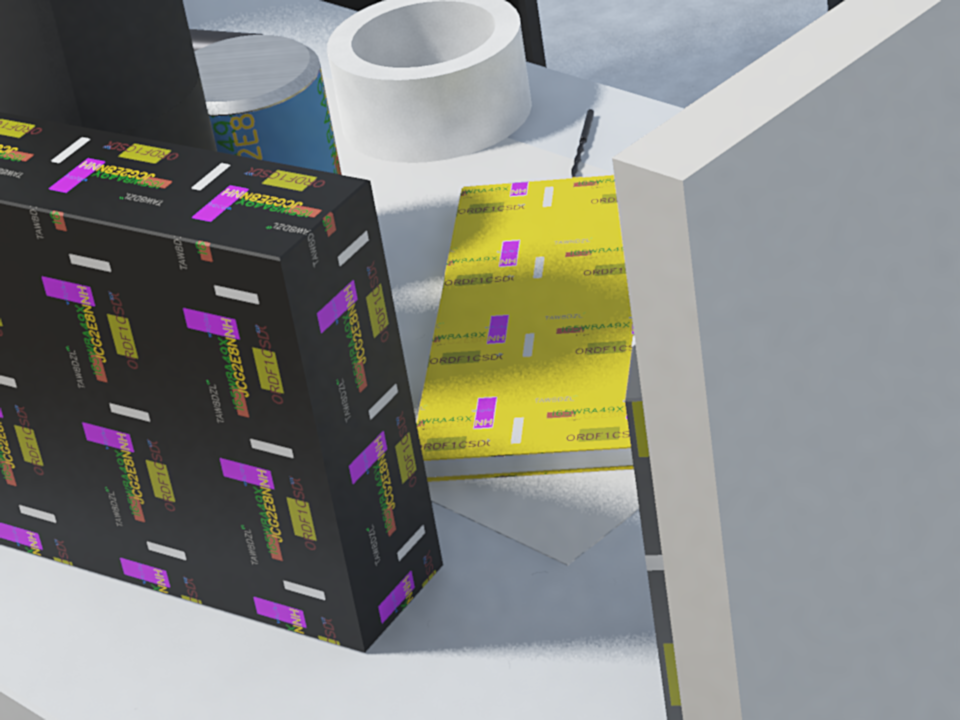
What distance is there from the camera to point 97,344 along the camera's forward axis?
3.102ft

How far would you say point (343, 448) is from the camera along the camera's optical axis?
3.025ft

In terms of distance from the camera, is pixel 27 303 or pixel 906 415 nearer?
pixel 906 415

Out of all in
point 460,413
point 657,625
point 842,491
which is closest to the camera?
point 842,491

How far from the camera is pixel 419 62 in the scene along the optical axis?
134.7 centimetres

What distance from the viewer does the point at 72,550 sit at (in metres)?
1.030

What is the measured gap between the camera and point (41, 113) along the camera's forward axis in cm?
100.9

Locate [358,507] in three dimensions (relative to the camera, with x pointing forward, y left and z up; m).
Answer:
(0.939, 0.046, -0.055)

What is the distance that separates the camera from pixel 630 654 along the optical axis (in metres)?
0.941

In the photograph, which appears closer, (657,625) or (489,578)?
(657,625)

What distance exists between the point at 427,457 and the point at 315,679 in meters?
0.127

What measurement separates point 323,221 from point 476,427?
0.197 m

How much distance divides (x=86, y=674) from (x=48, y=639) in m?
0.031

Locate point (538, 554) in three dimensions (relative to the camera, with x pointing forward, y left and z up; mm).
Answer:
(1000, -23, -78)

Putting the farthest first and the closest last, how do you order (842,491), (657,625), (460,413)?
(460,413) → (657,625) → (842,491)

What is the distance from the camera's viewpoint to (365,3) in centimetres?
245.2

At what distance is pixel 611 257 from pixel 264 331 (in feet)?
0.989

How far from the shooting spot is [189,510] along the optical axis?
0.972 meters

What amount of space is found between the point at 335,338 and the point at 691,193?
14.98 inches

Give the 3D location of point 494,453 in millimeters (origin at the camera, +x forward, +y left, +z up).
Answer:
(1039, -6, -39)

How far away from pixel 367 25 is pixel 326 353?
17.85 inches

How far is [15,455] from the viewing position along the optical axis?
1014 mm
